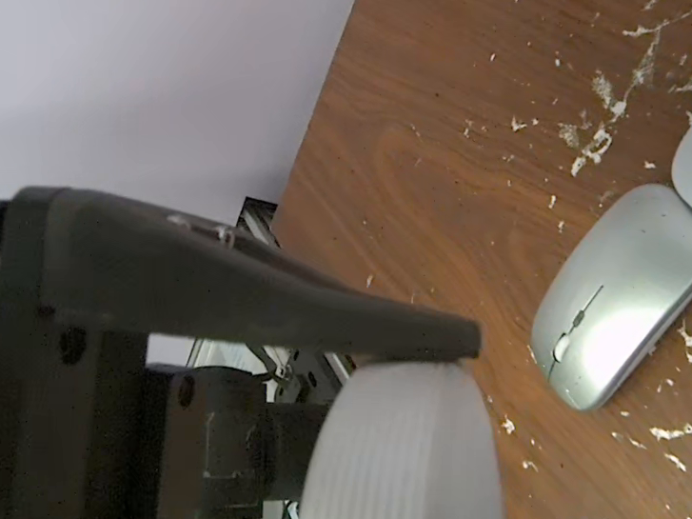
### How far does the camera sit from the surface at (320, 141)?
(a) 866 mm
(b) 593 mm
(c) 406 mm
(b)

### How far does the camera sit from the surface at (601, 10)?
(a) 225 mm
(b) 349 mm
(b)

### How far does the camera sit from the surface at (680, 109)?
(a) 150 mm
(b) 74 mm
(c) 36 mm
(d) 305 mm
(d)

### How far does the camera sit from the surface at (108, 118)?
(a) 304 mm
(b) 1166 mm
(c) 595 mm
(c)

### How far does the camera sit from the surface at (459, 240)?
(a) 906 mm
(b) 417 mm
(b)

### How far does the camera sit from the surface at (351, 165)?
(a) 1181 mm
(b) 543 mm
(b)

